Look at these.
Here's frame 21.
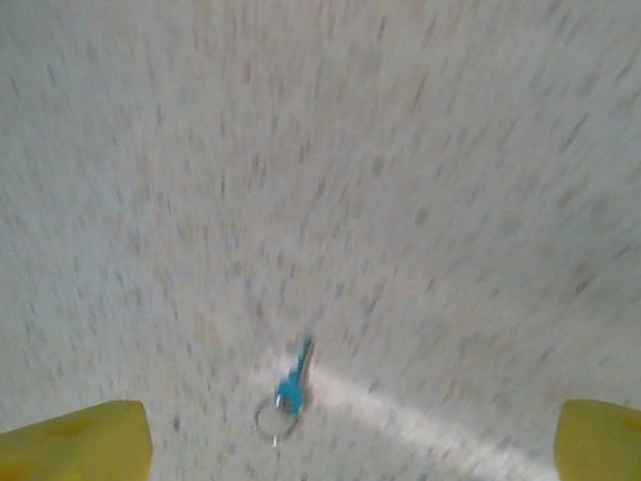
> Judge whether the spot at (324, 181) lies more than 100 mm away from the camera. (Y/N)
Y
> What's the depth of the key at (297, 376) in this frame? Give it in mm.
201
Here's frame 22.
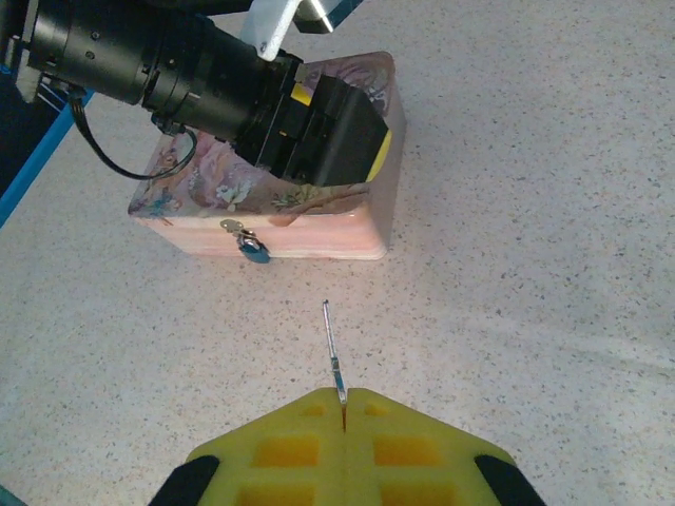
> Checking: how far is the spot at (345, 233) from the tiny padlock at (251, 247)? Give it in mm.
95
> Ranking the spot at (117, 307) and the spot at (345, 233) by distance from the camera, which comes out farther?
spot at (117, 307)
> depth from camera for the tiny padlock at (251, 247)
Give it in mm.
382
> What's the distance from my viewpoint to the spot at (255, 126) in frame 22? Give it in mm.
232
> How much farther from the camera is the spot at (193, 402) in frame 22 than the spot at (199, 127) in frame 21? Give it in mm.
161
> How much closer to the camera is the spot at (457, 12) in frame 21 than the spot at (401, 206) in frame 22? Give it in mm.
228
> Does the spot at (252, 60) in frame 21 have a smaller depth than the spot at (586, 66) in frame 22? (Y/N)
Y
